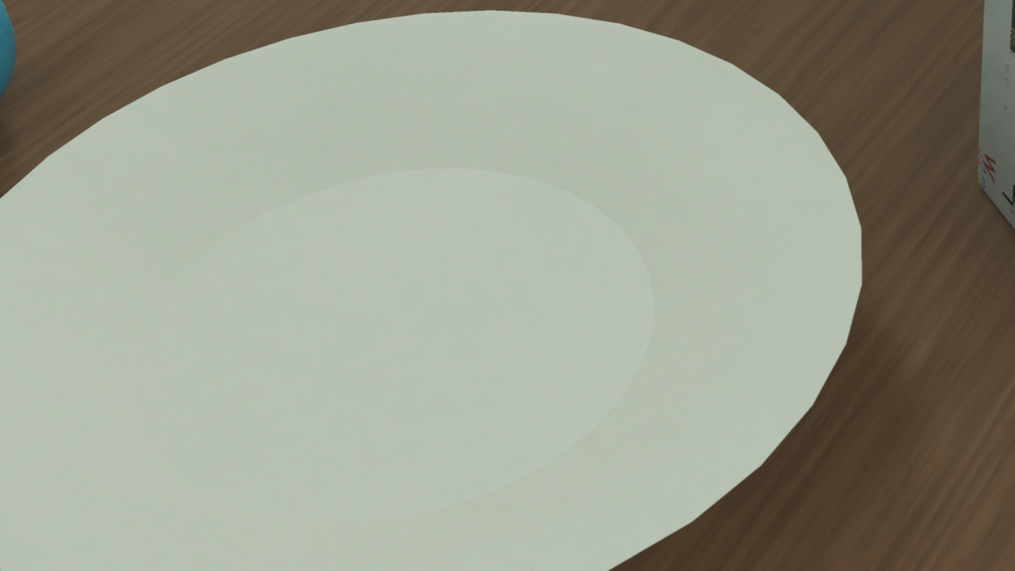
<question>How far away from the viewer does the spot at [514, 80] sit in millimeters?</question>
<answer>382 mm</answer>
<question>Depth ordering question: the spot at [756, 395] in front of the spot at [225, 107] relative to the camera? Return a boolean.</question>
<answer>true</answer>
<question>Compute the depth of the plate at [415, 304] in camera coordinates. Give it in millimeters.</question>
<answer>342 mm</answer>
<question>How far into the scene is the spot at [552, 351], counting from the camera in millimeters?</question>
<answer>325 mm</answer>
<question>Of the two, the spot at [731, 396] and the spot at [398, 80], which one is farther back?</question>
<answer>the spot at [398, 80]</answer>
